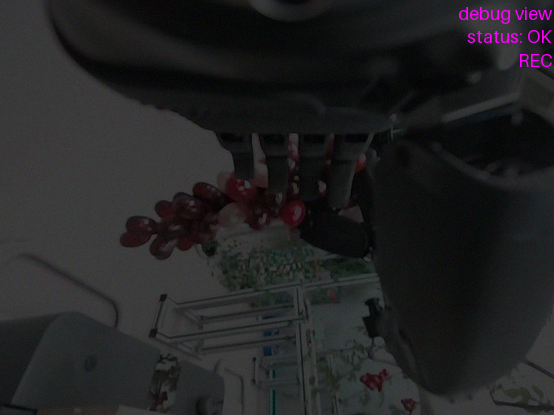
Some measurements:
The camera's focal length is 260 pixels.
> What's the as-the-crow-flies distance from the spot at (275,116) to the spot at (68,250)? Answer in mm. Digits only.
1096
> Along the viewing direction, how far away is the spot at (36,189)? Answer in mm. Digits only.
804
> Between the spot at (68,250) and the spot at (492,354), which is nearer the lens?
spot at (492,354)
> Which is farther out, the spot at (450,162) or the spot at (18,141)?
spot at (18,141)
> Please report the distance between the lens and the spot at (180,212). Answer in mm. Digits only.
193
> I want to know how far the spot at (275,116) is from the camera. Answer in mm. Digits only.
66
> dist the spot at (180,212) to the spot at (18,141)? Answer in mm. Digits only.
949
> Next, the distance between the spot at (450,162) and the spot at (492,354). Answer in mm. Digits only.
52
